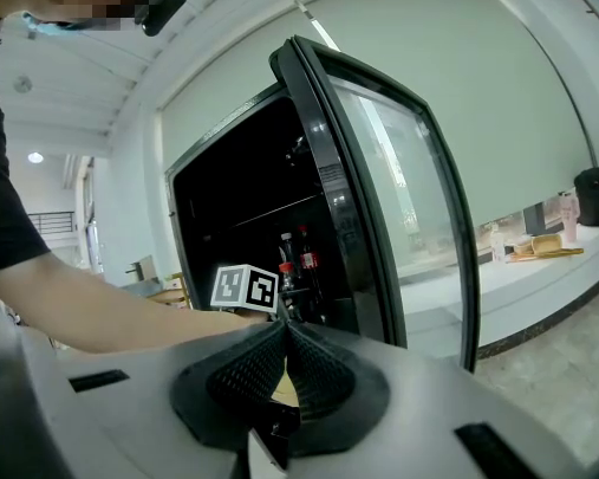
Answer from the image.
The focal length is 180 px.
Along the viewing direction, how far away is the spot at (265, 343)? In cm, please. That's 8.6 centimetres.
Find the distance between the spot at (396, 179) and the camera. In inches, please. Depth: 10.0 inches.
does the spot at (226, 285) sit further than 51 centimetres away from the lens no
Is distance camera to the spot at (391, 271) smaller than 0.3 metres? yes
